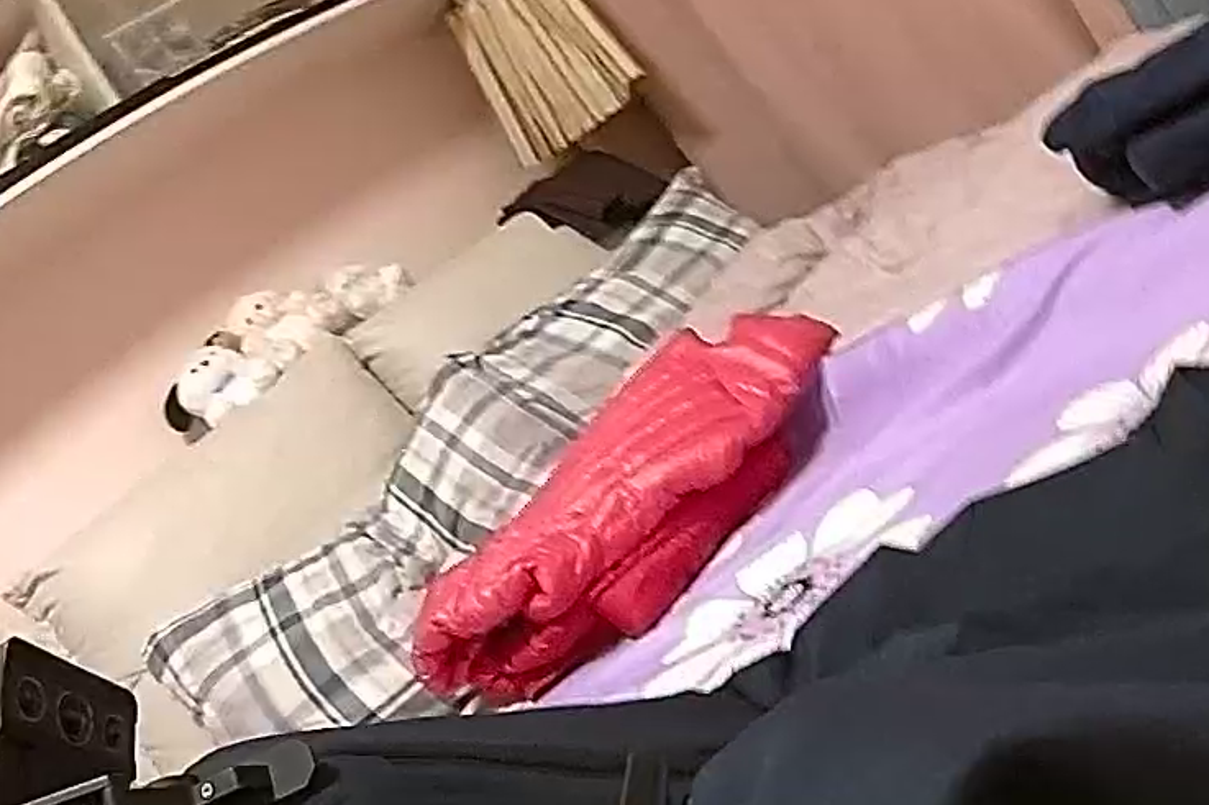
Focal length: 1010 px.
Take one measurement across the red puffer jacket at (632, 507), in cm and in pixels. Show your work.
Real size: about 58.1 cm
Opposite edges: (454, 695), (812, 320)
Size in the image = sqrt((812 - 454)^2 + (695 - 320)^2) = 518 px
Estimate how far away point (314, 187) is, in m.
1.807
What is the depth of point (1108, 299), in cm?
78.5
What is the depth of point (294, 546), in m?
1.389
